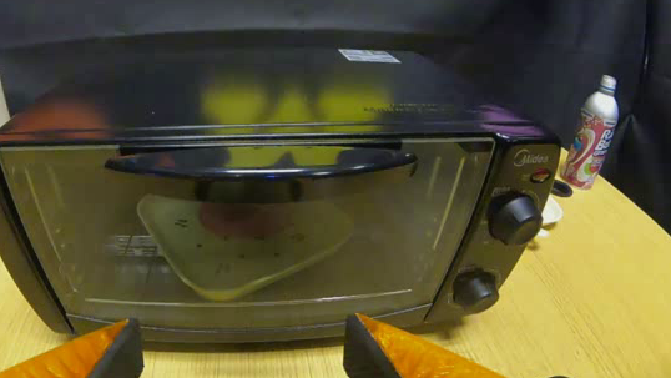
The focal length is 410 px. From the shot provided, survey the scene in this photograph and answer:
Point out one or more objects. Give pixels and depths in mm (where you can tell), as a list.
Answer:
- can [591,135]: 471 mm
- wooden table [616,316]
- curved bar handle [261,164]: 155 mm
- food [242,222]: 192 mm

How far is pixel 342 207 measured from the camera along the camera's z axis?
198 millimetres

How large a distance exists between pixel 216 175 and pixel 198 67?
0.503 feet

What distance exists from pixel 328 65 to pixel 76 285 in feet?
0.800

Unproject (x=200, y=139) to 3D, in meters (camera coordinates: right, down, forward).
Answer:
(-0.056, -0.024, 0.158)

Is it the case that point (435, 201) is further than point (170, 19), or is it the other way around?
point (170, 19)

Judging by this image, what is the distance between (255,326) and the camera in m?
0.245

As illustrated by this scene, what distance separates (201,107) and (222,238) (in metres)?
0.077

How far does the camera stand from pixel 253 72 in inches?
9.90

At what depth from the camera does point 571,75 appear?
0.707 meters

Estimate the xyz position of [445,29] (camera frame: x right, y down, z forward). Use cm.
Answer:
(19.6, -29.1, 59.8)

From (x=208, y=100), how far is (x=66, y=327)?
0.201 meters

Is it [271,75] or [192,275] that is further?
[271,75]

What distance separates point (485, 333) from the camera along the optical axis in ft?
0.962

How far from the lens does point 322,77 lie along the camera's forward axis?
0.249 metres

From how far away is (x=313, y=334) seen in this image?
261mm

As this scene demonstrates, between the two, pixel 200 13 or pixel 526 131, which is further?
pixel 200 13

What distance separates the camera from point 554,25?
0.643 meters
